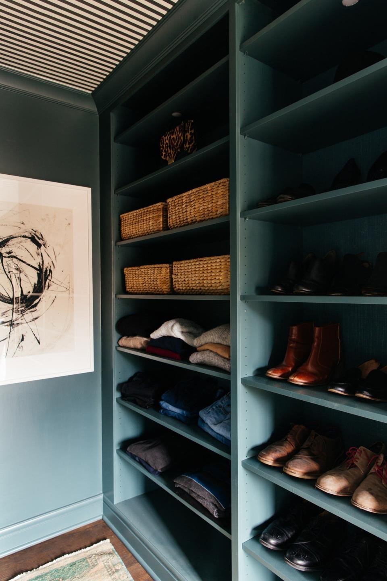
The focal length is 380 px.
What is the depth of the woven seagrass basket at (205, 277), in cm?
165.2
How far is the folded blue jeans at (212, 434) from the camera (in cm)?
164.1
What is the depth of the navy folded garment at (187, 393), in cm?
194.2
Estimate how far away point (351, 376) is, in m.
1.217
